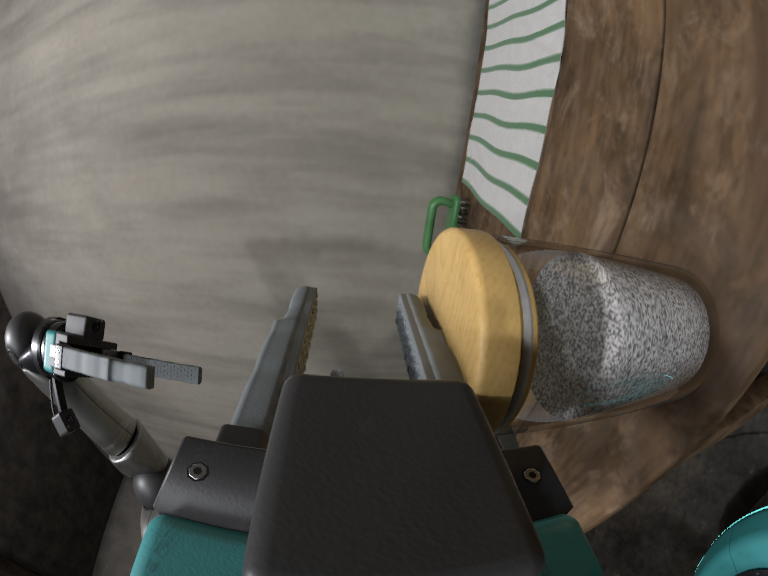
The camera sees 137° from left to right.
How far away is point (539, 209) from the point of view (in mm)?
368

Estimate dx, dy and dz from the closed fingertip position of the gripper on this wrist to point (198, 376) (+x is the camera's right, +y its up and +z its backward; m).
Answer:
(-0.168, -0.078, -0.102)

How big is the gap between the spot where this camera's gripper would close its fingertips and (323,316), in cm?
74.7

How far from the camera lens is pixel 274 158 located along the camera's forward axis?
0.66 m

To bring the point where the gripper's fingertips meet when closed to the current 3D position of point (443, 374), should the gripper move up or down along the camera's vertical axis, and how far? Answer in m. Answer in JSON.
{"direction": "down", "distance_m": 0.020}

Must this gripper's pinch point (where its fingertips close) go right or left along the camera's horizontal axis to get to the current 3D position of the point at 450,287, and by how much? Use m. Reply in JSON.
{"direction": "right", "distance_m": 0.041}

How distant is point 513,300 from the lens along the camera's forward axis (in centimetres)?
10.0

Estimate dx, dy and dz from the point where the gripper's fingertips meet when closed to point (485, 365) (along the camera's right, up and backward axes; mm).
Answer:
(46, -15, 73)

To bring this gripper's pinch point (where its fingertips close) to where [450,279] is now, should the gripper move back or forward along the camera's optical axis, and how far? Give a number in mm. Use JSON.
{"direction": "back", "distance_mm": 38}

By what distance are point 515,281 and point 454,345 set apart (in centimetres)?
3.4

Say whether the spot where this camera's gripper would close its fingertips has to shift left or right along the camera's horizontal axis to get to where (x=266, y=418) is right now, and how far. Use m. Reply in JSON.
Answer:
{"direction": "left", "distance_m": 0.017}

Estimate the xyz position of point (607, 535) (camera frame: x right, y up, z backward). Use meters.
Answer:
(0.855, -0.946, -0.750)

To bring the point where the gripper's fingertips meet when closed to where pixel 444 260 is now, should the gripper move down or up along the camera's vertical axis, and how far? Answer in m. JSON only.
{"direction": "up", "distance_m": 0.021}

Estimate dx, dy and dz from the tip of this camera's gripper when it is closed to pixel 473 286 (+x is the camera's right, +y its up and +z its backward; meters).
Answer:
(0.044, 0.009, 0.064)

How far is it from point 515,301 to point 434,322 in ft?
0.18

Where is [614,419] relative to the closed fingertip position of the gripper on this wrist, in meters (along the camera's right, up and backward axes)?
(0.216, -0.106, -0.046)

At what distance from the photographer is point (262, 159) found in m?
0.66

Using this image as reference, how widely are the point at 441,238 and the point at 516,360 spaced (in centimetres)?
7.0

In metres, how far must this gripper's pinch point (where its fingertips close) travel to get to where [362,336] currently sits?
0.79

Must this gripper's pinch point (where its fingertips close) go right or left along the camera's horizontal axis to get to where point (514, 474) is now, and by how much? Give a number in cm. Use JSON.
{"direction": "right", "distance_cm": 4.1}
